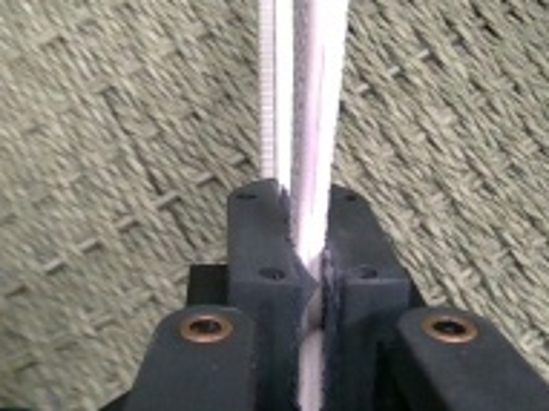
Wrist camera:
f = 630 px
> Report the depth value at the basket @ (41, 107).
207 millimetres.
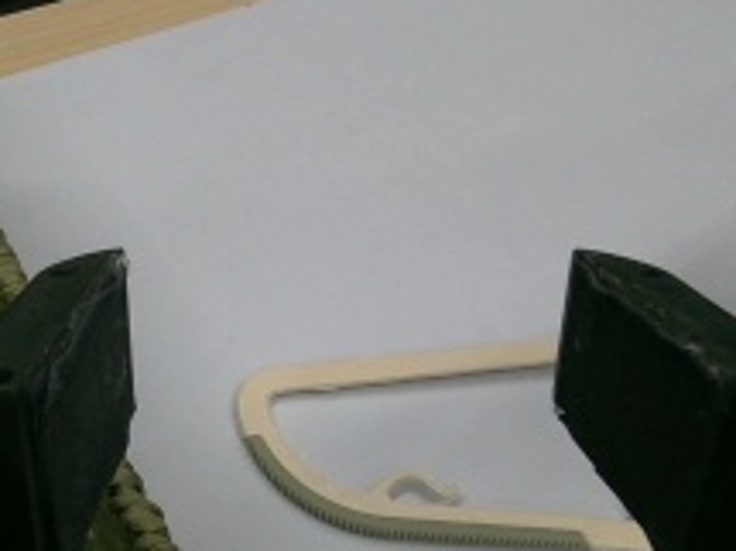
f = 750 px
> Report the depth value at the spot at (8, 97).
396 millimetres.
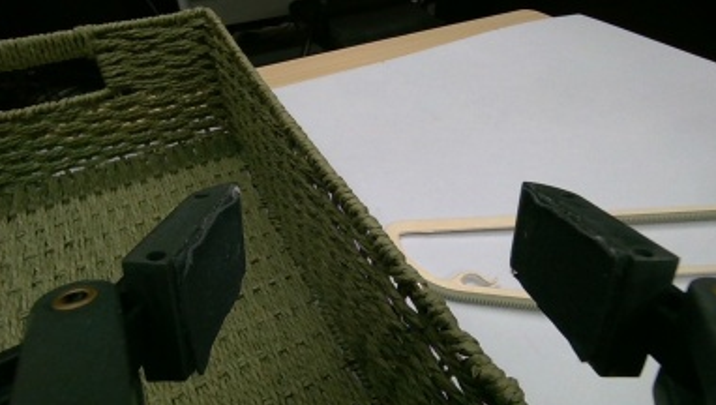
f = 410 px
> Report the depth value at the spot at (649, 154).
399 millimetres.
